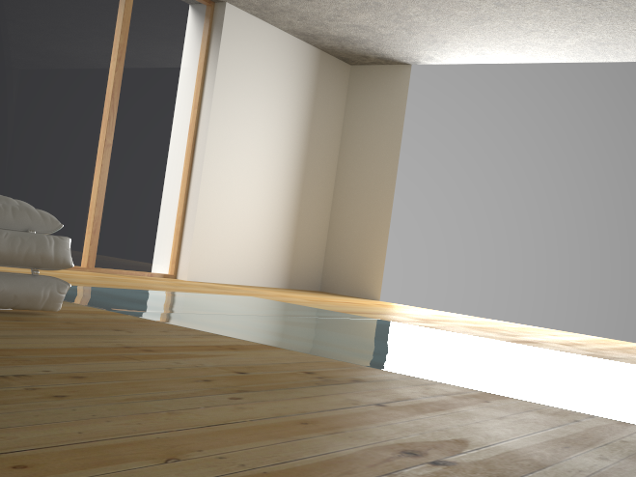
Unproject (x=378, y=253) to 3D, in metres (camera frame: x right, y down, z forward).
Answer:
(0.62, 0.15, 8.79)

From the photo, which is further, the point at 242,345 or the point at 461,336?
the point at 461,336

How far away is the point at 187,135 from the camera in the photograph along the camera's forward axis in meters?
7.43

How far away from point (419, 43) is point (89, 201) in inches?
133

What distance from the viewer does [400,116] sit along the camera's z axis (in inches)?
346

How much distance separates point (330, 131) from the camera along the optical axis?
9.00 meters

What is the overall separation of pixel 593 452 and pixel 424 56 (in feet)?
22.4

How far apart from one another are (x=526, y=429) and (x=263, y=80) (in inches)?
246

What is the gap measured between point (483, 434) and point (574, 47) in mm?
6058

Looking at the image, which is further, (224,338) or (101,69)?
(101,69)

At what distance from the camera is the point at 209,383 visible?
2173 millimetres

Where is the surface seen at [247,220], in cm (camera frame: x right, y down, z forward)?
(-66, -17, 799)

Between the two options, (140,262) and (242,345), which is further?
(140,262)

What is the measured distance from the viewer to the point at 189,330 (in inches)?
133

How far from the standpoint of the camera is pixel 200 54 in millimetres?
7455

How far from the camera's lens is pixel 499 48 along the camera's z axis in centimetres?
773

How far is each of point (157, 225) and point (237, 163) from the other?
1.01 m

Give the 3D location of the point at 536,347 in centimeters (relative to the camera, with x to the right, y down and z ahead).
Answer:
(131, 65, 515)

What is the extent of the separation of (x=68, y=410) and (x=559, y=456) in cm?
103

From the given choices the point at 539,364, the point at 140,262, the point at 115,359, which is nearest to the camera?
the point at 115,359

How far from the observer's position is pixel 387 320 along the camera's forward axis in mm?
5779

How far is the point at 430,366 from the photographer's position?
3.28 metres

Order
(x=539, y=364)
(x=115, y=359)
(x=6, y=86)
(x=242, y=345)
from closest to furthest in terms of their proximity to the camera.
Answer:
(x=115, y=359) → (x=242, y=345) → (x=539, y=364) → (x=6, y=86)
